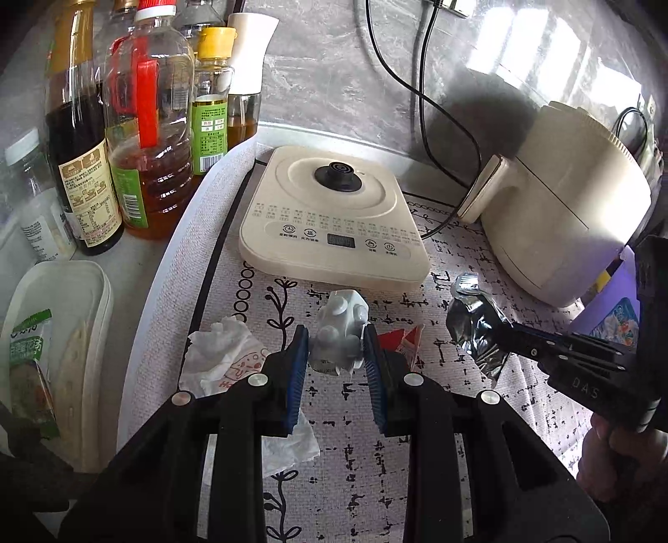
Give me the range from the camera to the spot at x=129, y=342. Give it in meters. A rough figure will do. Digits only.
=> 0.14
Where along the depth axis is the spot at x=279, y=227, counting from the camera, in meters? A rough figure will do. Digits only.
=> 0.21
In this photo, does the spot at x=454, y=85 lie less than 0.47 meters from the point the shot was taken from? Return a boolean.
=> True
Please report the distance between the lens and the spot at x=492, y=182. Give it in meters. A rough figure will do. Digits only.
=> 0.27
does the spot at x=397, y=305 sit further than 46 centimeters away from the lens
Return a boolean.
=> False
